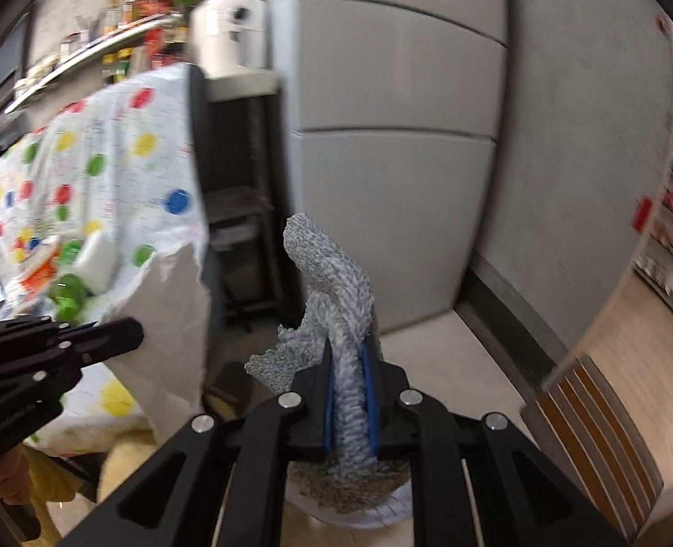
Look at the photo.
Question: Tell me the distance between the camera and the grey cloth at (x=332, y=264). Round it.
Answer: 15 centimeters.

Question: Could you tell me how far apart the spot at pixel (x=338, y=202) and the grey cloth at (x=332, y=264) really are? Round it.
Answer: 42 centimeters.

Question: What's the as-the-crow-flies distance from the spot at pixel (x=345, y=68) to the spot at pixel (x=388, y=189)? Round it.
Answer: 27 centimeters.

Question: Camera-to-spot at pixel (x=338, y=202) range? Round it.
Answer: 54 centimeters.

Question: i need the depth for the spot at pixel (x=345, y=68)
Round it.
Answer: 39 centimeters.

Question: At what distance from the camera does the spot at pixel (x=388, y=189) appear? Round it.
Answer: 56 centimeters.

Question: what depth is the spot at pixel (x=297, y=236) at
Round it.
Answer: 18 centimeters.

Question: For this image, determine the depth of the spot at pixel (x=489, y=64). Round it.
Answer: 43 centimeters.

